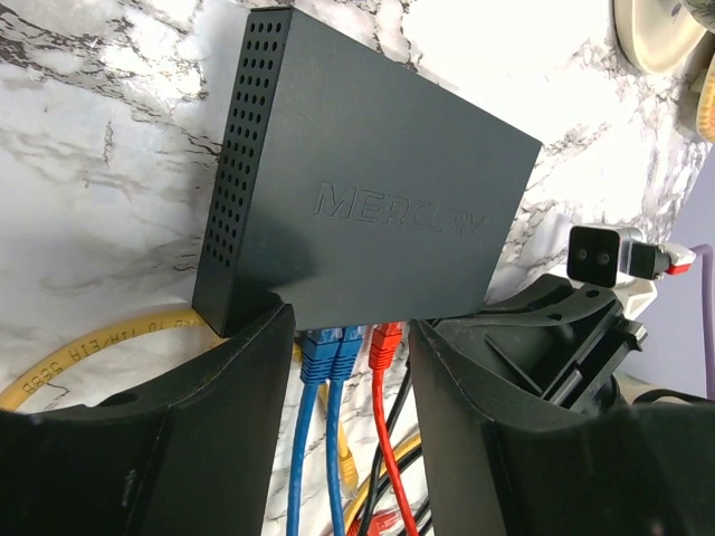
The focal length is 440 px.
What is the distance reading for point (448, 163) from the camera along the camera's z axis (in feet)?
0.580

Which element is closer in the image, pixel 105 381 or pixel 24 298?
pixel 24 298

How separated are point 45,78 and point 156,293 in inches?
2.68

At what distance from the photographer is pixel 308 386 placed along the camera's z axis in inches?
7.53

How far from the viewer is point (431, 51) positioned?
0.611ft

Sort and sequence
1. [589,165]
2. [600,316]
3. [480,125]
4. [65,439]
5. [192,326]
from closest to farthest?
[65,439], [192,326], [480,125], [600,316], [589,165]

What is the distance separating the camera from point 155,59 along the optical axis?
0.121 meters

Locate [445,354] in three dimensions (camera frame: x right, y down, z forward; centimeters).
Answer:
(2.1, 2.0, 10.6)

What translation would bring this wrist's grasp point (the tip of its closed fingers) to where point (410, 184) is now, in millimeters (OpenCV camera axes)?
(26, -53, 19)

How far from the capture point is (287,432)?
8.59 inches

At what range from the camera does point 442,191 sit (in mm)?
182

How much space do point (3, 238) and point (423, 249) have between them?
14.3 cm

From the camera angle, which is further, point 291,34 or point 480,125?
point 480,125

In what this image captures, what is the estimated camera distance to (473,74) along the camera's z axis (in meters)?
0.209

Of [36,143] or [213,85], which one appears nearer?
[36,143]

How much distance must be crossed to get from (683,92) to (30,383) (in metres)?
0.538

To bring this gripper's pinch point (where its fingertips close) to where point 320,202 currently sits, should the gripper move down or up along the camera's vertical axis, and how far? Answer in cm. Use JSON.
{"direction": "up", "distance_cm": 4.2}

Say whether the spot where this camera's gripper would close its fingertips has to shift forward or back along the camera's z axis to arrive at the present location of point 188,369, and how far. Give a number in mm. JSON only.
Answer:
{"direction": "back", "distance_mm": 49}

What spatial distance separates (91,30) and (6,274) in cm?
6.8

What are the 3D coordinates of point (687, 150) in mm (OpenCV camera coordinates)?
(378, -142, 499)

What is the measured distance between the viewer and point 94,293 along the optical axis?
133mm

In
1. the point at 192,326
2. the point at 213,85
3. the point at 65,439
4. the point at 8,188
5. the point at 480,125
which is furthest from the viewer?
the point at 480,125

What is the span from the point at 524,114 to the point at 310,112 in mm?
169

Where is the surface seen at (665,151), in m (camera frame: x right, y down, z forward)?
(0.316, -0.127, 0.448)

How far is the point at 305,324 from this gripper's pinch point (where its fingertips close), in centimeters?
1.9

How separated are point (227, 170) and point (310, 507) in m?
0.210

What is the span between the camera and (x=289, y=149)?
0.130 meters
